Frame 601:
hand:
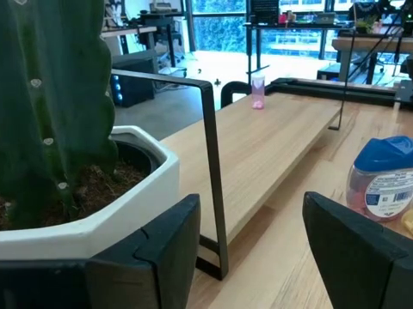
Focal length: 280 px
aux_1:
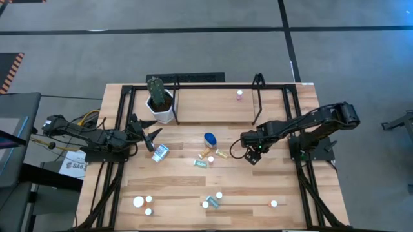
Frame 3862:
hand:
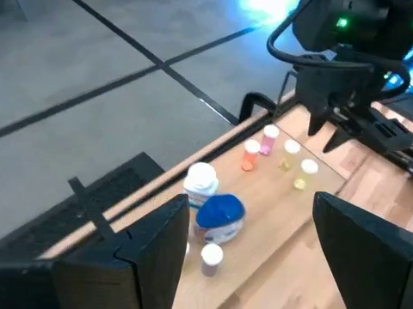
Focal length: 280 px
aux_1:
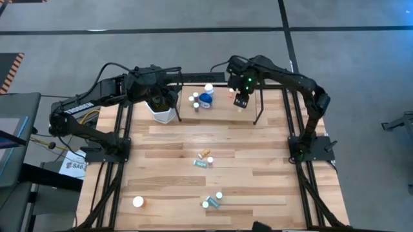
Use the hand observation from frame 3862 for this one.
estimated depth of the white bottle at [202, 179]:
15.9 inches
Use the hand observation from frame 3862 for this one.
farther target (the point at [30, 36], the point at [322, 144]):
the point at [30, 36]
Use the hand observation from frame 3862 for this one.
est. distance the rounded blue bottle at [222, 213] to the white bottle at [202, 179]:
2.5 inches
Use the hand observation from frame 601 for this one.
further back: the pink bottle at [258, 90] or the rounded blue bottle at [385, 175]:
the pink bottle
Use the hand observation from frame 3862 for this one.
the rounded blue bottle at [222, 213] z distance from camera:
14.5 inches
